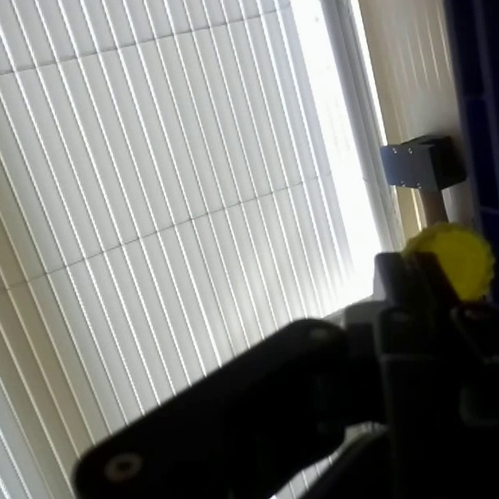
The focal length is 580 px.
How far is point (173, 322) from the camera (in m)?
0.699
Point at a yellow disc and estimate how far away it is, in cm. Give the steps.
Location: (461, 251)
Endpoints: (423, 230), (489, 283)
Apparent size = sqrt((489 - 423)^2 + (283 - 230)^2) = 85 px
Actual size ≈ 2.5 cm
Distance from the camera = focal length * actual size / apparent size = 580 * 2.5 / 85 = 17.1 cm
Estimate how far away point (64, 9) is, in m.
0.594
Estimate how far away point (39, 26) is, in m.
0.589
